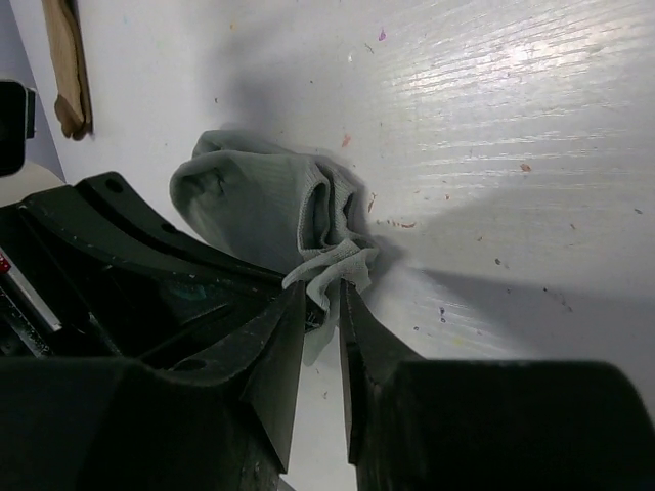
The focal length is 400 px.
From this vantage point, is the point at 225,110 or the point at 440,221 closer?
the point at 440,221

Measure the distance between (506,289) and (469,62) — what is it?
0.236 ft

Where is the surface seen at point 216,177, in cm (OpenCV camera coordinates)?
(-6.6, -3.7, 22.2)

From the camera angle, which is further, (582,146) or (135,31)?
(135,31)

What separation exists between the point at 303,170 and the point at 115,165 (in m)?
0.306

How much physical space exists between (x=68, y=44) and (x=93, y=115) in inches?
2.53

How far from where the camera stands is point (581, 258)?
11.2cm

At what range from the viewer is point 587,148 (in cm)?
10.3

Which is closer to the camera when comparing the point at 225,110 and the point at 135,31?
the point at 225,110

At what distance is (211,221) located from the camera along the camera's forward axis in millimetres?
241

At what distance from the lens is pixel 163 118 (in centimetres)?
28.6

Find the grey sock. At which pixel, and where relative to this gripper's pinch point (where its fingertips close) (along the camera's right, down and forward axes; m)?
(256, 205), offset (-0.037, -0.039, 0.064)

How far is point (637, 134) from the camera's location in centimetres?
9.5

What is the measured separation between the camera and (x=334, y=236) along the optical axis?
0.577ft

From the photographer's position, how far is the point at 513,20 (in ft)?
0.352

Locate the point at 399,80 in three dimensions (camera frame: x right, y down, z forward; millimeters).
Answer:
(22, -56, 138)

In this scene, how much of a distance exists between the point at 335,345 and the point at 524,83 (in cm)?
14.9

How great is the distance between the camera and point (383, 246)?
0.165 metres
